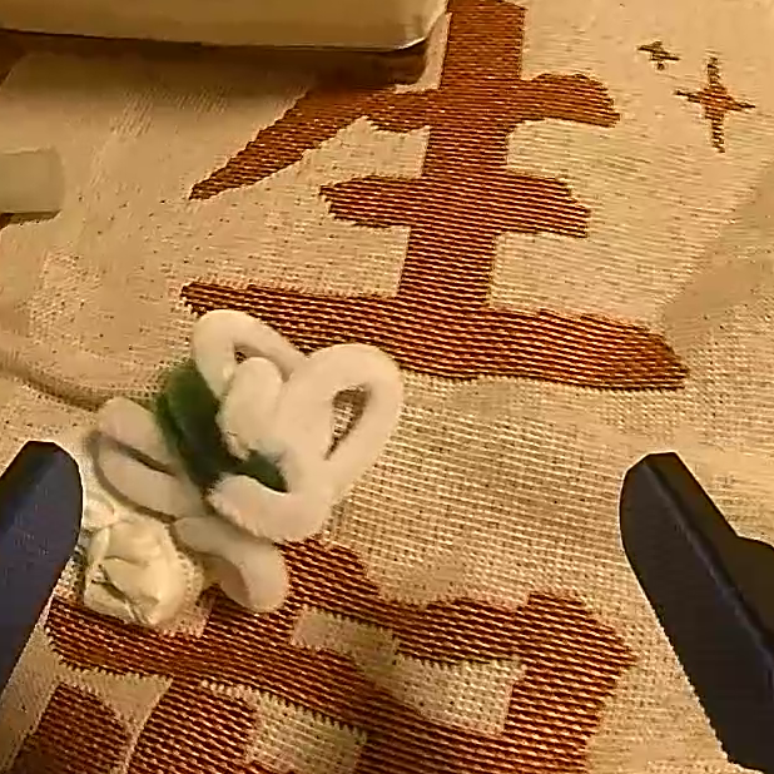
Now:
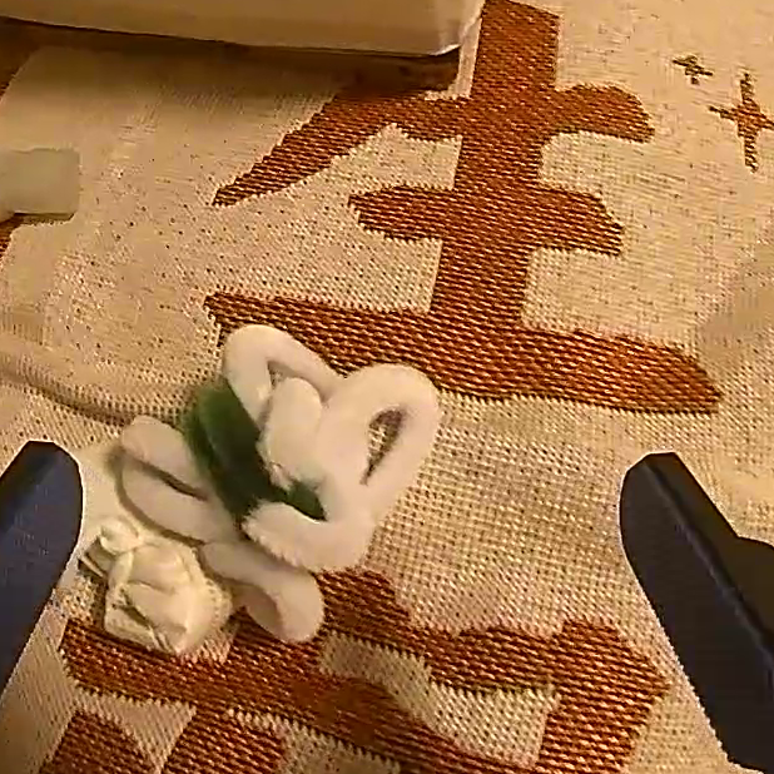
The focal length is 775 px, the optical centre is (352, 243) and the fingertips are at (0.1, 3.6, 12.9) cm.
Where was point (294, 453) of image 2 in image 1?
[253, 426]
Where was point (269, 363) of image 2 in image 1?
[236, 345]
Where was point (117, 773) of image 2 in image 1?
[95, 743]
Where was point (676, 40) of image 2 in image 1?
[643, 27]
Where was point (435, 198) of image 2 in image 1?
[403, 187]
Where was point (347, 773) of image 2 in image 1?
[316, 742]
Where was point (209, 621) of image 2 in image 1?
[182, 594]
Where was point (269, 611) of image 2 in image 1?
[237, 582]
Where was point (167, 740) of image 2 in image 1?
[143, 711]
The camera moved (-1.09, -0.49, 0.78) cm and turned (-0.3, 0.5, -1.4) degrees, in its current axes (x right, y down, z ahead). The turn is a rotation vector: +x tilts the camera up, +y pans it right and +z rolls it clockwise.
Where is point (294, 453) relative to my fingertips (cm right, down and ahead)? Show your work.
Same point in image 1: (253, 426)
Lens distortion: small
Corrected for the turn = (253, 426) rotated by (0.3, -0.5, 1.4) degrees = (242, 419)
Parallax in x = 242 - 294 = -52 px
Pixels from centre = 242 - 352 = -110 px
Depth = (focal length × move right - pixels from centre × move ahead) / parallax = (775 × (-1.09) - (-110) × 0.78) / (-52) = (-844.75 - (-85.8)) / (-52) = -758.95 / (-52) = 14.6 cm
Right of the camera = (x - centre x) × depth / focal length = (294 - 352) × 14.6 / 775 = -1.1 cm
Down from the camera = (y - centre y) × depth / focal length = (453 - 243) × 14.6 / 775 = 4.0 cm
From the fingertips = (right, down, depth) - fingertips = (-1.1, 4.0, 14.6) - (0.1, 3.6, 12.9) = (-1.2, 0.4, 1.7) cm
Between the fingers? no
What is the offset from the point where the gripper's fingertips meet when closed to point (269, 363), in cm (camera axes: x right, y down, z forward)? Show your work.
Same point in image 1: (236, 345)
Lens distortion: small
Corrected for the turn = (236, 345) rotated by (0.3, -0.5, 1.4) degrees = (227, 338)
Parallax in x = 227 - 269 = -42 px
Pixels from centre = 227 - 352 = -125 px
Depth = (focal length × move right - pixels from centre × move ahead) / parallax = (775 × (-1.09) - (-125) × 0.78) / (-42) = (-844.75 - (-97.5)) / (-42) = -747.25 / (-42) = 17.8 cm
Right of the camera = (x - centre x) × depth / focal length = (269 - 352) × 17.8 / 775 = -1.9 cm
Down from the camera = (y - centre y) × depth / focal length = (363 - 243) × 17.8 / 775 = 2.8 cm
From the fingertips = (right, down, depth) - fingertips = (-1.9, 2.8, 17.8) - (0.1, 3.6, 12.9) = (-2.0, -0.8, 4.9) cm
Between the fingers? no
